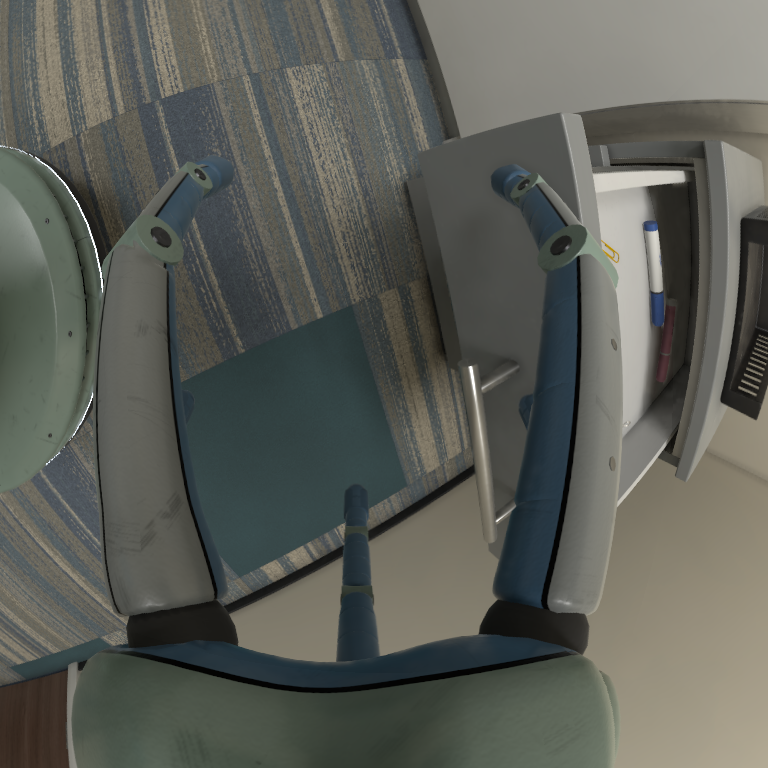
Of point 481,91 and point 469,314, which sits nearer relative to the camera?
point 469,314

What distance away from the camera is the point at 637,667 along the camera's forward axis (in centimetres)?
42.1

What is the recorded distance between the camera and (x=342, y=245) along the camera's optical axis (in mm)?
665

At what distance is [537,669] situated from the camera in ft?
0.079

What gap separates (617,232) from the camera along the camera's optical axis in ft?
0.961

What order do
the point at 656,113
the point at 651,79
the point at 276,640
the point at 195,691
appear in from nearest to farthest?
the point at 195,691, the point at 651,79, the point at 656,113, the point at 276,640

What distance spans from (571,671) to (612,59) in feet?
1.997

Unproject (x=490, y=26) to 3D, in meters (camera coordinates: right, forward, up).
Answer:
(0.181, 0.395, 0.608)

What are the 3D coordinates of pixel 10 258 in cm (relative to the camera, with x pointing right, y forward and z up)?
(-37.8, 21.8, 12.7)

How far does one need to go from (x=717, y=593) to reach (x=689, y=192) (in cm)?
77.6

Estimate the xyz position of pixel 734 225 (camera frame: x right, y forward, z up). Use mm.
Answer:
(360, 229, 163)

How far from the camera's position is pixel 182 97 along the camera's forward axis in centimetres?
42.8

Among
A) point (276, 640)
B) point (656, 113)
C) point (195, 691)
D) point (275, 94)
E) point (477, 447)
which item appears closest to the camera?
point (195, 691)

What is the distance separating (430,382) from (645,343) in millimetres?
534

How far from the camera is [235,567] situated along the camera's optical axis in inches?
30.25

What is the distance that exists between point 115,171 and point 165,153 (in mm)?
92

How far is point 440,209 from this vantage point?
0.720 feet

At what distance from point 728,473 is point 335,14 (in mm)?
1461

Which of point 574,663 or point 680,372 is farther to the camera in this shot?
point 680,372

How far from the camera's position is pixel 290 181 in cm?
57.8

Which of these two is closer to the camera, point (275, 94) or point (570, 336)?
point (570, 336)

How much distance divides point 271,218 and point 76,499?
0.680 metres

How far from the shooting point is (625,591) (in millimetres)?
569
